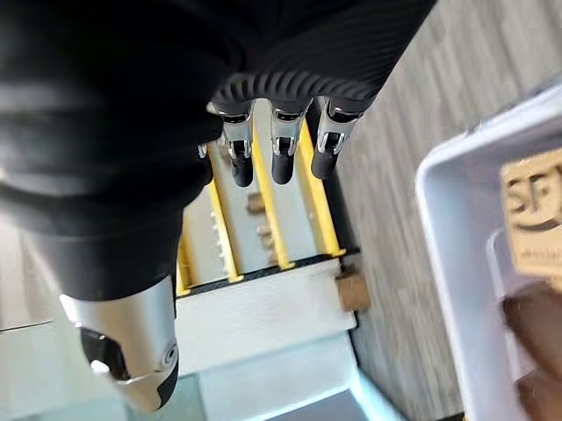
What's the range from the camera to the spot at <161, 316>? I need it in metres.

Roughly 0.078 m

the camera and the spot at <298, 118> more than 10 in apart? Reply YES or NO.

NO

